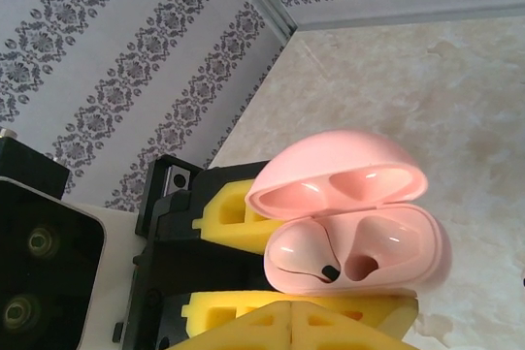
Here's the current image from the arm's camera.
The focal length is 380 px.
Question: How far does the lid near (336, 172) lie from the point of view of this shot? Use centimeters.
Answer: 8.9 centimeters.

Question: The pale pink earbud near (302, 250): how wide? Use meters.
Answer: 0.018 meters.

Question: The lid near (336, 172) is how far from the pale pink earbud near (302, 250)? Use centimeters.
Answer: 2.5 centimeters.

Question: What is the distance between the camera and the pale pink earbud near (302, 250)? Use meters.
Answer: 0.101 meters.

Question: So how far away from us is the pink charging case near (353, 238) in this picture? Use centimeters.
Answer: 9.7 centimeters.

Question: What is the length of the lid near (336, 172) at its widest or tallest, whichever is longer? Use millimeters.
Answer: 41 millimeters.

